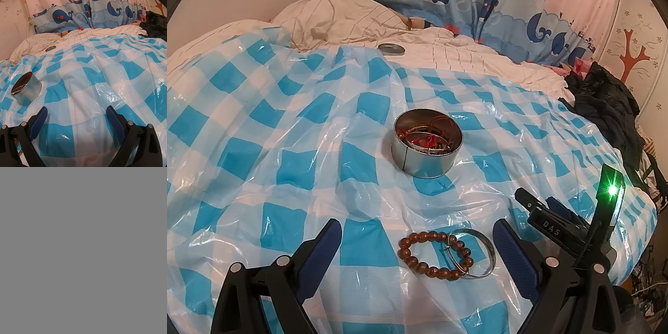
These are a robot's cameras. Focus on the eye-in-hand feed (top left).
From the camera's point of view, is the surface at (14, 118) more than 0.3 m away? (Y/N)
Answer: N.
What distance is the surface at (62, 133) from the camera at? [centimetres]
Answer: 10.0 cm.
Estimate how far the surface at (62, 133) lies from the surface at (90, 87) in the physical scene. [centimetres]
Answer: 9.0 cm.
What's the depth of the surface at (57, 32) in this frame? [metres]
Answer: 0.861 m.
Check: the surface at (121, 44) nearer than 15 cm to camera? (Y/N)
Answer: N.
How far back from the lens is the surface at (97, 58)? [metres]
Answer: 0.214 m.
